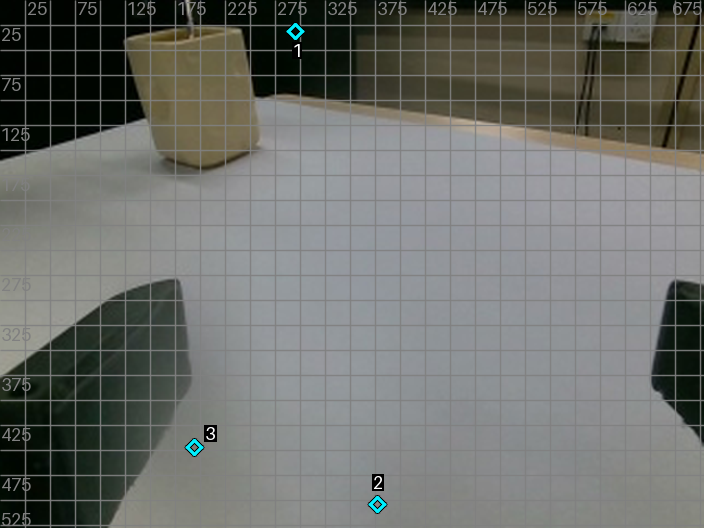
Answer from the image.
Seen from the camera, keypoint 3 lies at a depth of 18.9 cm.
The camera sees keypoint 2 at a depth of 16.1 cm.
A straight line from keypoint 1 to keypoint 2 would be 125.2 cm long.
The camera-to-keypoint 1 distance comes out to 120.9 cm.
